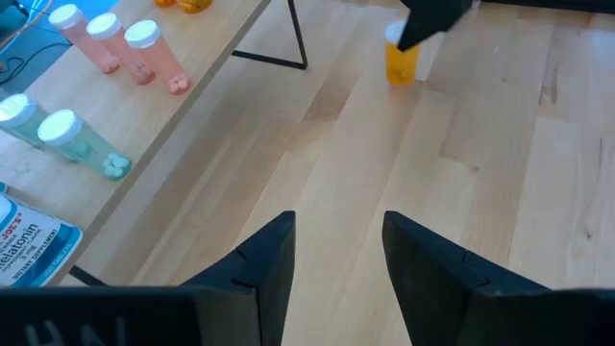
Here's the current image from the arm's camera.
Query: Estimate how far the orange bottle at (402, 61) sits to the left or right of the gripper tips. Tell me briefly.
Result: Approximately 4.2 inches to the right.
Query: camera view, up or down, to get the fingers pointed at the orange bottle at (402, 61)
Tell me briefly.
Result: Shift up, then it points at the orange bottle at (402, 61).
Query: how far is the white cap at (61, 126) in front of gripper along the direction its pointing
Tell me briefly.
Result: Around 4.3 inches forward.
